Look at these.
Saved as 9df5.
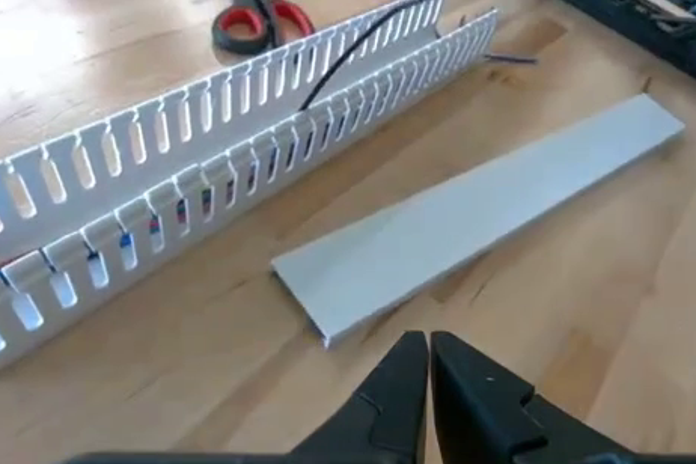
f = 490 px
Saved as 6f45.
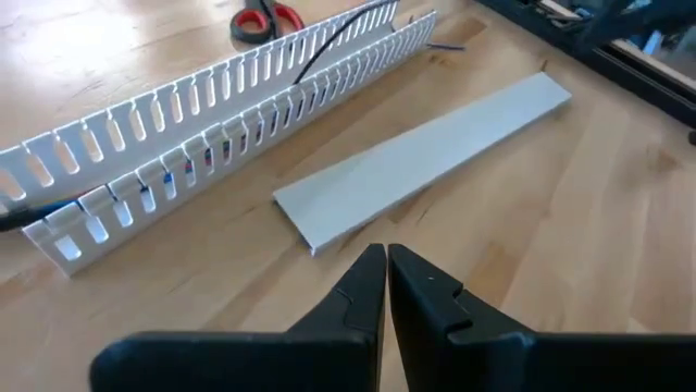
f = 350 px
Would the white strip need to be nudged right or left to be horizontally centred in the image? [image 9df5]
right
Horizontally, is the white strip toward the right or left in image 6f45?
left
